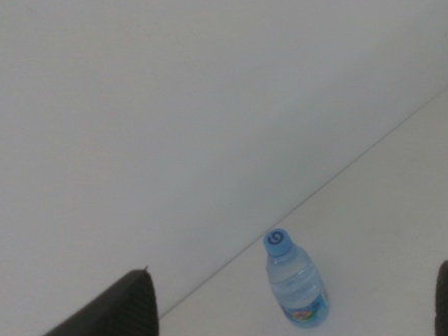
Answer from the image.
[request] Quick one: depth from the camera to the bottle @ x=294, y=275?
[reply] 54.5 cm from the camera.
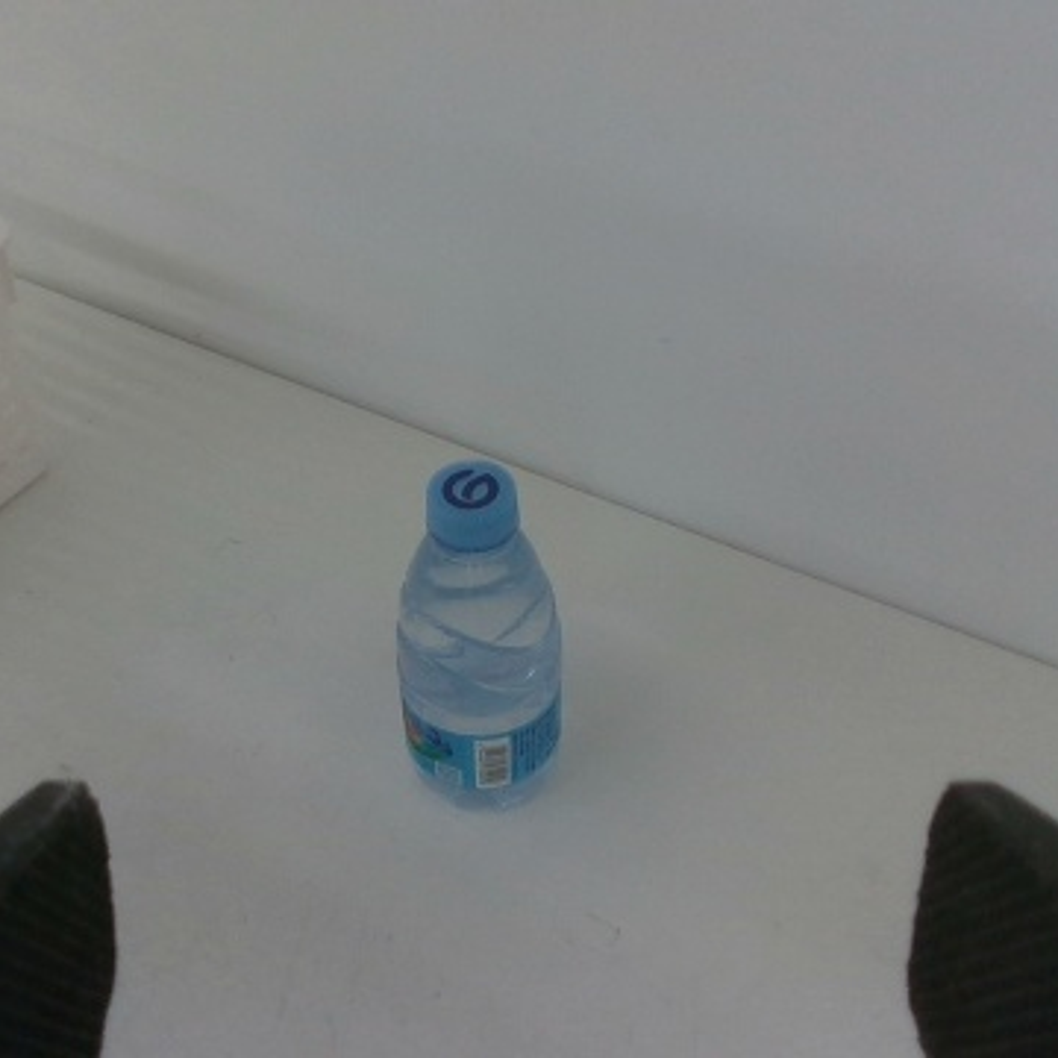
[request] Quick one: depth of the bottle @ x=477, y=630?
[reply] 47.7 cm from the camera.
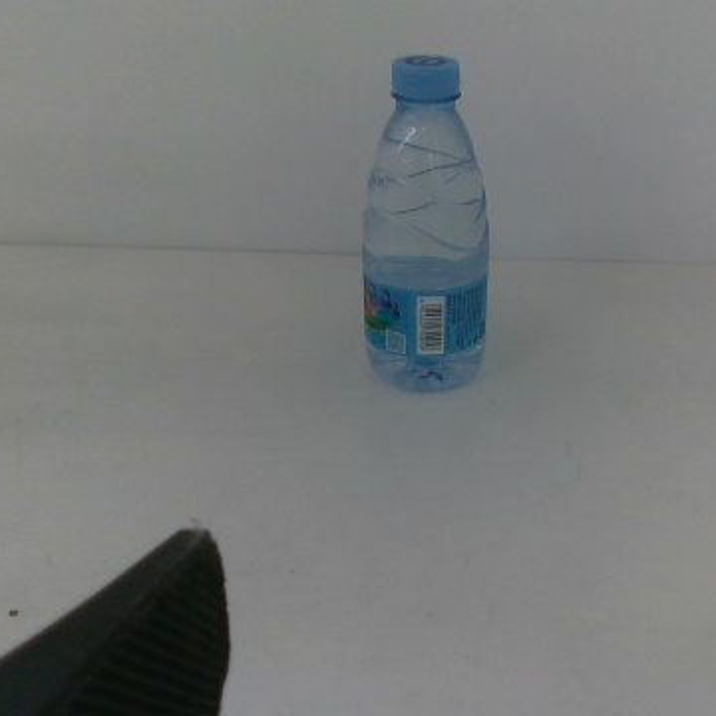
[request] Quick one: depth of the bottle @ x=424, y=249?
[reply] 44.2 cm from the camera.
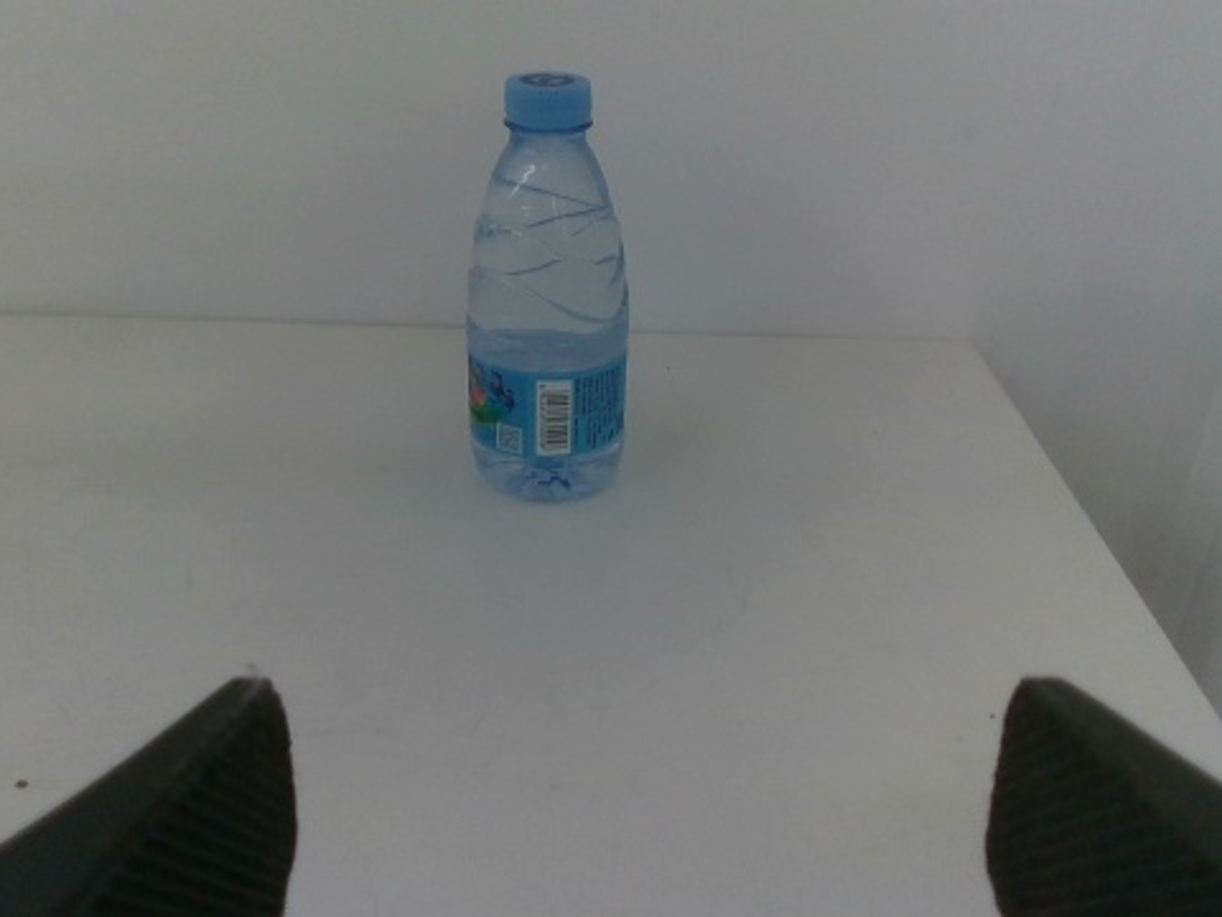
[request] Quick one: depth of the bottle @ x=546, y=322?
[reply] 44.3 cm from the camera.
